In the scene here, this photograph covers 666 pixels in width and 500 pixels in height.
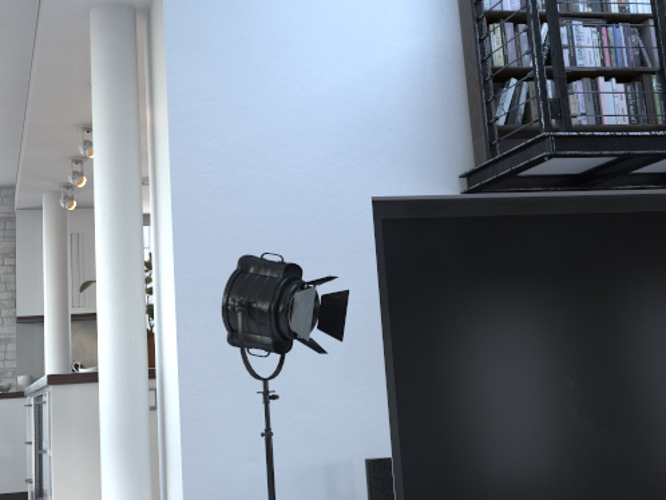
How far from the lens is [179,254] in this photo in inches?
215

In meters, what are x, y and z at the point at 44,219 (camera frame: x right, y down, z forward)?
(-2.71, -0.28, 11.14)

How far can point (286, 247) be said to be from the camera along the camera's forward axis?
5.60 m

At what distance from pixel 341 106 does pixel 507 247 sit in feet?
3.67

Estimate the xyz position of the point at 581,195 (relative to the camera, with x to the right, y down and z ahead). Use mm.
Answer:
(1289, -284, 6193)

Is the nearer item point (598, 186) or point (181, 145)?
point (181, 145)

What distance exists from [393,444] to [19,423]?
678 centimetres

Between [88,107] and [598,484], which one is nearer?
[598,484]

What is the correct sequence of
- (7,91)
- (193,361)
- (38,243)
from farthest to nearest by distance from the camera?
(38,243) > (7,91) > (193,361)

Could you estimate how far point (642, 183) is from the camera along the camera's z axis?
6116 millimetres

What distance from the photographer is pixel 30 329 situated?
12.3 meters

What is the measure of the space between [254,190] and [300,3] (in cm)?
98

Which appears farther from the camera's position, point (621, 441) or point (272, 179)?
point (621, 441)

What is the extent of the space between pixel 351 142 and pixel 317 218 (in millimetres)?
418

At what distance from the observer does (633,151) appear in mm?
5100

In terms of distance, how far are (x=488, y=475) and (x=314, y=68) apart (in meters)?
2.13

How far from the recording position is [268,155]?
5638 mm

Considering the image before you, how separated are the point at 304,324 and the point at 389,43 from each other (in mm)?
1839

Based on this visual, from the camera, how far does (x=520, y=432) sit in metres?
5.93

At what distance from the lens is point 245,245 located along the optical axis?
5.55m

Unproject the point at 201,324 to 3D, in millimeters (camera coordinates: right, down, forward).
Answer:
(-599, 333, 5445)

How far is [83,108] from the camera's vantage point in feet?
26.5

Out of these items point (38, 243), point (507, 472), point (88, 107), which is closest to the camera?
point (507, 472)
